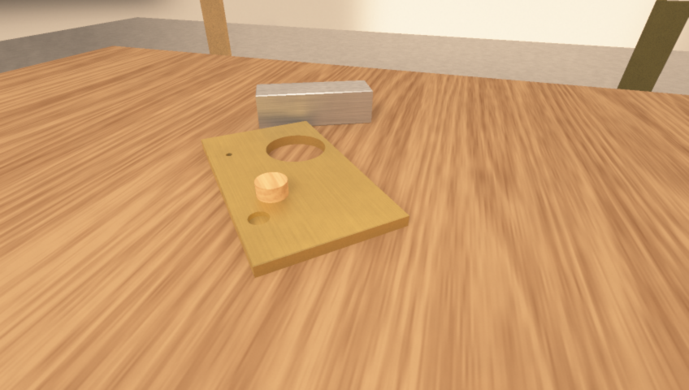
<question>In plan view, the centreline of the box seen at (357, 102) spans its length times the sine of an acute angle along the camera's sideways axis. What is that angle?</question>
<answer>80°</answer>
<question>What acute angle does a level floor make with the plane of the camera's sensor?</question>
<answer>56°</answer>
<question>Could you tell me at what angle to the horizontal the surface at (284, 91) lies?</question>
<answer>2°</answer>
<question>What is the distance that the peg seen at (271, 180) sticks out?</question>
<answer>0.01 m</answer>
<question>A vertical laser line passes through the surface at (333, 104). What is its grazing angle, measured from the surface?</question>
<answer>0°</answer>
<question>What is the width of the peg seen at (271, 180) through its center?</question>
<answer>0.02 m</answer>
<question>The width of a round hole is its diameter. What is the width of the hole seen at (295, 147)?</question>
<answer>0.05 m</answer>
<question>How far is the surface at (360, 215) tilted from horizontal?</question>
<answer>0°</answer>
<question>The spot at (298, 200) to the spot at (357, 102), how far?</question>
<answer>0.15 m</answer>
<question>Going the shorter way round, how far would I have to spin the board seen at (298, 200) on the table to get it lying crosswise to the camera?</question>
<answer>63°</answer>
